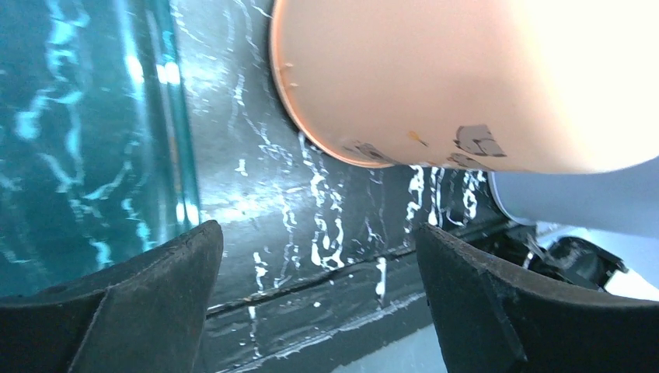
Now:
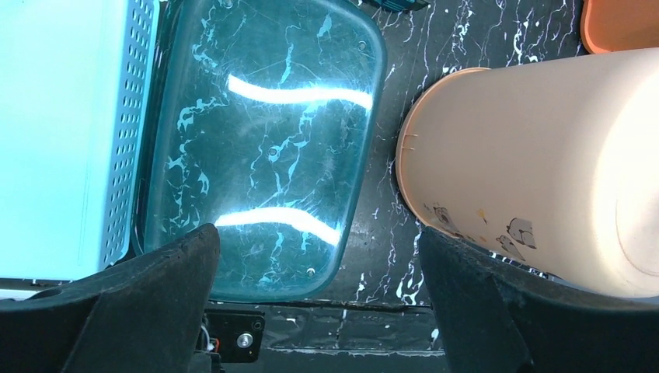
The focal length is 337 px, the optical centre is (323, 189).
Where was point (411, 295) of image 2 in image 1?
[333, 256]
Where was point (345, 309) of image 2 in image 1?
[250, 306]
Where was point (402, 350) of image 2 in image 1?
[345, 323]
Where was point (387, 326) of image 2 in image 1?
[317, 304]
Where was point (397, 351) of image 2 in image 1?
[340, 328]
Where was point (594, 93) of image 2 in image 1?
out of view
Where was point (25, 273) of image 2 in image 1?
out of view
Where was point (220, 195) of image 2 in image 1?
out of view
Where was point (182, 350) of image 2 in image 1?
on the gripper
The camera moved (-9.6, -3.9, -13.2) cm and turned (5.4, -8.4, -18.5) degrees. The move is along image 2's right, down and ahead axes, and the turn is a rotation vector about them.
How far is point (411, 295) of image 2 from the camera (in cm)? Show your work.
Match in image 1: (333, 256)
Lens distortion: small
With the camera's turn undone = (333, 256) rotated by (-5.4, 8.4, 18.5) degrees = (355, 298)
Shift in x = 355 − 411 = -56 px
Pixels from centre = 355 − 323 = 32 px
Depth = (focal length × move right − pixels from centre × move ahead) / shift = (337 × (-9.6) − 32 × (-13.2)) / (-56) = (-3235.2 − (-422.4)) / (-56) = -2812.8 / (-56) = 50.2 cm
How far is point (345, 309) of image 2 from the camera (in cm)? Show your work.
Match in image 1: (250, 306)
Lens distortion: small
With the camera's turn undone = (250, 306) rotated by (-5.4, 8.4, 18.5) degrees = (260, 316)
Shift in x = 260 − 345 = -85 px
Pixels from centre = 260 − 323 = -63 px
Depth = (focal length × move right − pixels from centre × move ahead) / shift = (337 × (-9.6) − (-63) × (-13.2)) / (-85) = (-3235.2 − 831.6) / (-85) = -4066.8 / (-85) = 47.8 cm
